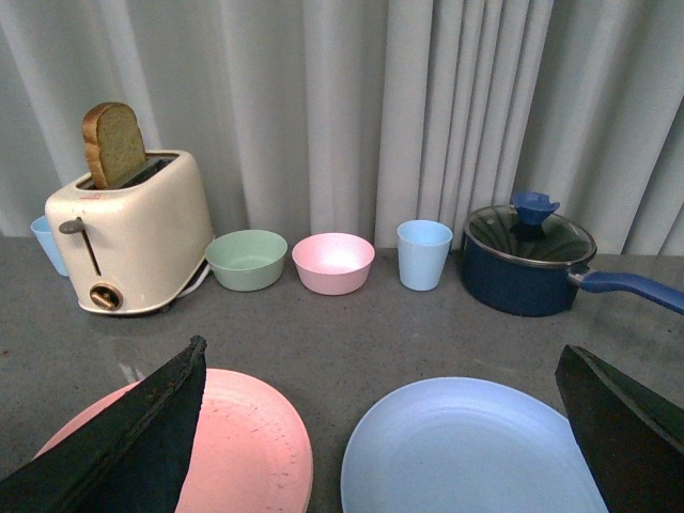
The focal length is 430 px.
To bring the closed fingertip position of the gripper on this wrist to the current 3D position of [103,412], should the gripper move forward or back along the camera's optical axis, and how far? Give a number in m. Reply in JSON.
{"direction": "back", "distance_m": 0.027}

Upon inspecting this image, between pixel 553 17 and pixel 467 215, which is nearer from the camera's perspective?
pixel 553 17

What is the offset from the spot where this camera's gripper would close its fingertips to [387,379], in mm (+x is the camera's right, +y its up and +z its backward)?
(41, -107, -364)

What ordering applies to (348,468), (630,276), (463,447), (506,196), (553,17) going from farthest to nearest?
1. (506,196)
2. (553,17)
3. (630,276)
4. (463,447)
5. (348,468)

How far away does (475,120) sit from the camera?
0.592 m

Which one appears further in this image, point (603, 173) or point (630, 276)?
point (603, 173)

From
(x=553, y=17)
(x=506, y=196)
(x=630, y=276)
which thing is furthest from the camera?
(x=506, y=196)

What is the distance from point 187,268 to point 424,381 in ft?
1.167

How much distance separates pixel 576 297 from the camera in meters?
0.593

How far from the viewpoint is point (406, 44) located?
53.7cm

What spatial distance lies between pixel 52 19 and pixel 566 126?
28.48 inches

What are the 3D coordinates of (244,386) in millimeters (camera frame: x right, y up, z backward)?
(-97, -123, -418)

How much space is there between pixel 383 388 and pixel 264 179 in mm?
374

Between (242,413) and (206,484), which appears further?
(242,413)

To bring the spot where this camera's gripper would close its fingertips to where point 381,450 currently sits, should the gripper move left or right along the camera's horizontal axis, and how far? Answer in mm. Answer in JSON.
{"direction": "right", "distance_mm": 26}

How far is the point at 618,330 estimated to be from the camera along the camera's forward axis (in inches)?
21.10

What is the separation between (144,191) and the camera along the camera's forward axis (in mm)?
499

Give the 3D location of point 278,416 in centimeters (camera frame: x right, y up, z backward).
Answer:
(-5.9, -14.3, -39.3)

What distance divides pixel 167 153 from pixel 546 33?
55.2cm

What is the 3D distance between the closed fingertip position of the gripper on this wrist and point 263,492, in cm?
30.1

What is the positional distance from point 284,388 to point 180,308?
0.688ft

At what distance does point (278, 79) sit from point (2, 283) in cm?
50.1

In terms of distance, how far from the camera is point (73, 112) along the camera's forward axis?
623 millimetres

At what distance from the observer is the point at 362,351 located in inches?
19.75

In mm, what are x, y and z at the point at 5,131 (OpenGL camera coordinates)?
(-529, 204, -663)

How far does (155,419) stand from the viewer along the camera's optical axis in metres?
0.076

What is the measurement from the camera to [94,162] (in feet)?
1.634
